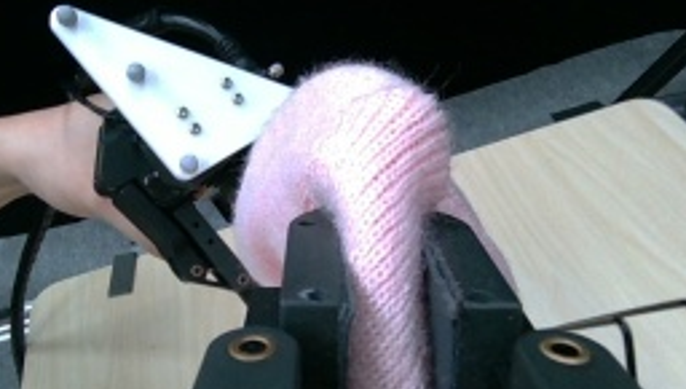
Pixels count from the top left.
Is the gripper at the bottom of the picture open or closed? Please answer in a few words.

Closed on pink knitted fabric.

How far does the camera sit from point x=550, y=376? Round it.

Its depth is about 7 cm.

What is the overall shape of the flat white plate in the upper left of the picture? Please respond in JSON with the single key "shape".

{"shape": "triangle"}

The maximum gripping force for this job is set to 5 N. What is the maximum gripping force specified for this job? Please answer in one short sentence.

The maximum gripping force is 5 N.

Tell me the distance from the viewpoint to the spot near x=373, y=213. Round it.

I'd say 10 cm.

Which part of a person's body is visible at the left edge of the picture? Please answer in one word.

Arm

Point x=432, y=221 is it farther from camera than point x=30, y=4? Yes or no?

no

